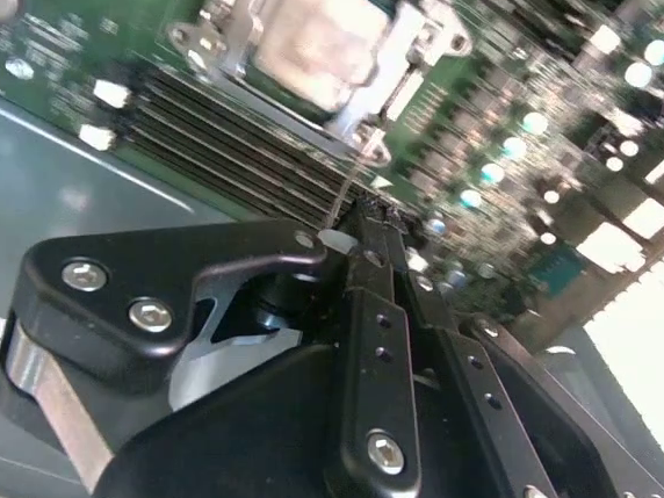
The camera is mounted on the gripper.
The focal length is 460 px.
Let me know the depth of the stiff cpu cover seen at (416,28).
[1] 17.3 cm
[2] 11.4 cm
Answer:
1
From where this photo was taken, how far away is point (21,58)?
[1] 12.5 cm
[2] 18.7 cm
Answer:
2
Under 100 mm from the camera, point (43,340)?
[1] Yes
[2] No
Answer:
1
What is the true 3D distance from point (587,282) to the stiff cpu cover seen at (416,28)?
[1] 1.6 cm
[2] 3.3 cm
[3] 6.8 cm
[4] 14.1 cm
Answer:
4
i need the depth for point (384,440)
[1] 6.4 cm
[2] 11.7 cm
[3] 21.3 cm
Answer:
1
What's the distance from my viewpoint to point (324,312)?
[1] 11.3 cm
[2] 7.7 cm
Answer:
1
